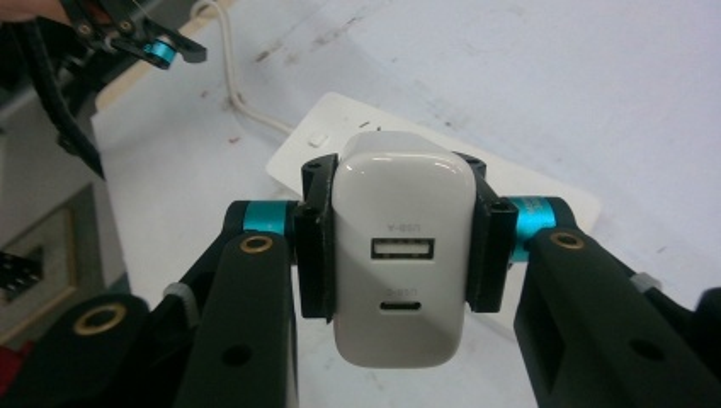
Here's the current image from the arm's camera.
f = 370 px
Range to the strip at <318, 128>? 28.9 cm.
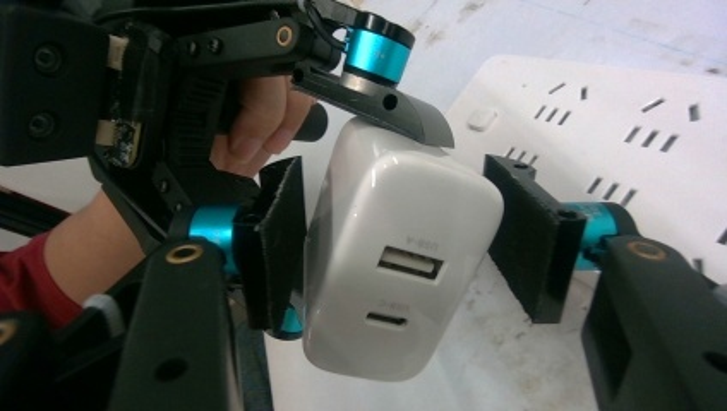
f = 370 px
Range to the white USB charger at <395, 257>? 7.2 cm.
